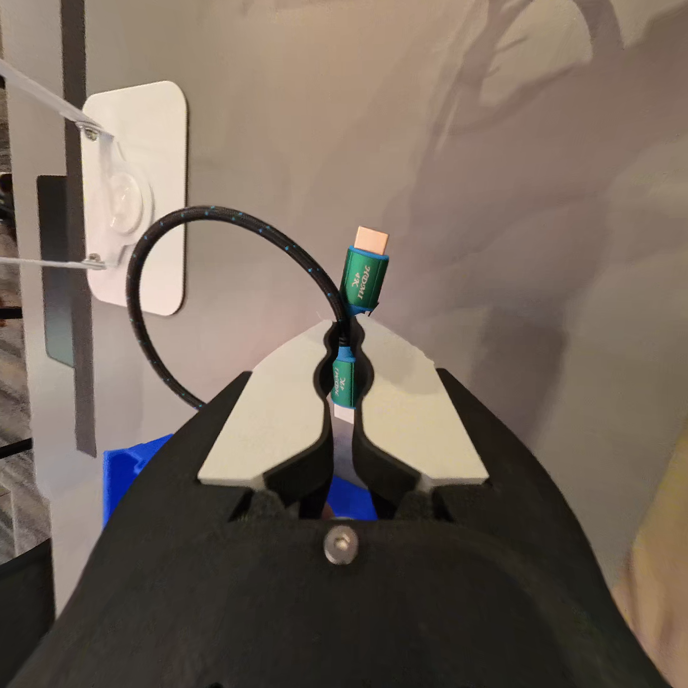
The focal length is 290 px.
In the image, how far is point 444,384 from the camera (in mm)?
88

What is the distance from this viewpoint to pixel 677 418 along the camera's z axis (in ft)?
0.547

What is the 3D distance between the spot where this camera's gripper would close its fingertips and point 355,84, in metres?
0.193

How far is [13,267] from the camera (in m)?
1.804

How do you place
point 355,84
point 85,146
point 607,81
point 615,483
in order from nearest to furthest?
point 607,81 < point 615,483 < point 355,84 < point 85,146

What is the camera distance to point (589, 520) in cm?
19.1

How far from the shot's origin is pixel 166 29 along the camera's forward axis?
0.272 meters

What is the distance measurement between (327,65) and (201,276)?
0.690ft

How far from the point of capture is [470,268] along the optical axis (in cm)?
19.9

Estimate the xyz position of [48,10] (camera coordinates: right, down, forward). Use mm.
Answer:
(-340, -384, 332)

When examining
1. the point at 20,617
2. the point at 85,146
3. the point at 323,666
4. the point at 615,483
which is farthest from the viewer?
the point at 20,617

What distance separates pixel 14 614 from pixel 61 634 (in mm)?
1230

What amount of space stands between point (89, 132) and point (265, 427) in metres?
0.404

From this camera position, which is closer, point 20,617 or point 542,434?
point 542,434

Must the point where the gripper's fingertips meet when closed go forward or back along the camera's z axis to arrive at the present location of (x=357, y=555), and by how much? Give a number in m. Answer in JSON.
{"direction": "back", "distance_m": 0.095}

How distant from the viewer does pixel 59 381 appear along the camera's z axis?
0.436 metres

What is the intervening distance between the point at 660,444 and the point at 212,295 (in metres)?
0.361

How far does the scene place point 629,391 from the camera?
0.174 metres

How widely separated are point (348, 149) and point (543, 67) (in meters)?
0.126

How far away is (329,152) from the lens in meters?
0.227

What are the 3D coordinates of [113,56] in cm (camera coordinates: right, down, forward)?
(-24.2, -30.1, 30.3)

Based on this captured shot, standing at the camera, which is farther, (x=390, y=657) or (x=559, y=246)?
(x=559, y=246)

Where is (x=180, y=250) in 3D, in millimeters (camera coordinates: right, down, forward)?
(-169, -96, 298)

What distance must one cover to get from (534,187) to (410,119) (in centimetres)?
9.6

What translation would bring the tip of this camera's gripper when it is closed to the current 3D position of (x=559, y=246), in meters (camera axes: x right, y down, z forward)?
(0.132, -0.050, 0.035)

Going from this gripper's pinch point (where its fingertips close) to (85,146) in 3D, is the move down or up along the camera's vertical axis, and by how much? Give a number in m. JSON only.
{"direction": "up", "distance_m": 0.218}

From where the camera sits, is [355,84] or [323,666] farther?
[355,84]
